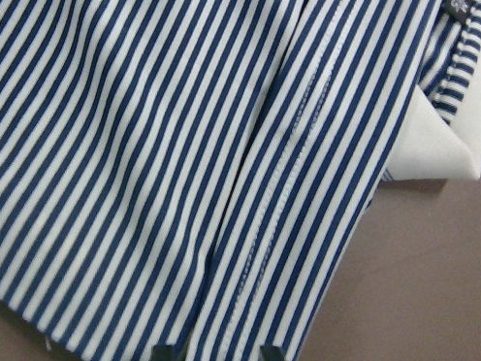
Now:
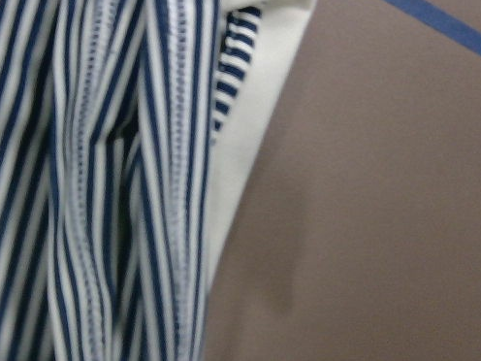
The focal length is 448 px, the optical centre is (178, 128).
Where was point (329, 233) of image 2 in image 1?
out of view
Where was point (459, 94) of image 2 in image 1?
out of view
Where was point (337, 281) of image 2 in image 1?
out of view
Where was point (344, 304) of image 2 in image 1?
out of view
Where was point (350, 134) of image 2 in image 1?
out of view
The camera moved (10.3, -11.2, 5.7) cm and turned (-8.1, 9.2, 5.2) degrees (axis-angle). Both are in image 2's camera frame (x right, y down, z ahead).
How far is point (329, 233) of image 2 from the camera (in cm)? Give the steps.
Same point in image 1: out of view, so can't triangulate
Estimated depth: about 18.2 cm
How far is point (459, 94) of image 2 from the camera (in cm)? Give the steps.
Same point in image 1: out of view, so can't triangulate
Estimated depth: about 20.2 cm
